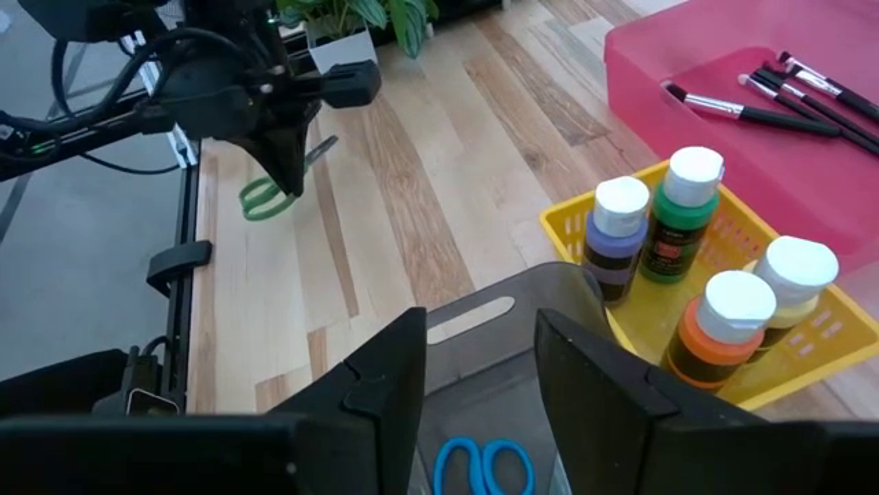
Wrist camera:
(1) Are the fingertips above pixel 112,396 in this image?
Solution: yes
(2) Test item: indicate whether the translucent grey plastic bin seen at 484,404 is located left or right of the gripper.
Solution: right
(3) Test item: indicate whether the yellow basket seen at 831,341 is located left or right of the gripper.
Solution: right
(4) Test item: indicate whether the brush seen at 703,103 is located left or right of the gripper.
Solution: right
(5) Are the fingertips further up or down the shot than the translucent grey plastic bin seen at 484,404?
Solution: up
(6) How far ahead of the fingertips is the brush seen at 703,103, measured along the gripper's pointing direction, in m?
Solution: ~0.314 m
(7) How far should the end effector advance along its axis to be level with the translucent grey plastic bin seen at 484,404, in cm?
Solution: ~13.8 cm
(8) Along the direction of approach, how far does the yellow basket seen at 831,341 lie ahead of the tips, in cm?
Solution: ~10.8 cm
